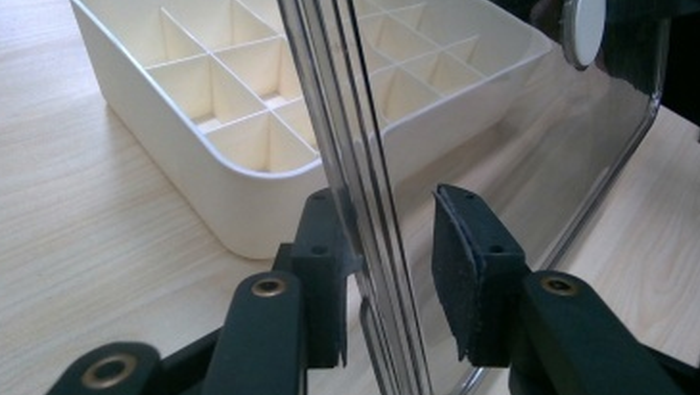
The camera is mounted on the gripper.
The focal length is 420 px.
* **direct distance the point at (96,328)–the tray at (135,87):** 0.12 m
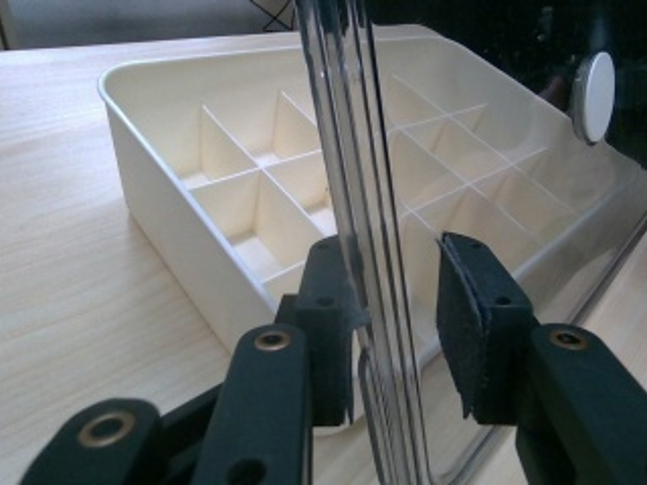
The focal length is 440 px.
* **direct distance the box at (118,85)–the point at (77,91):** 0.13 m
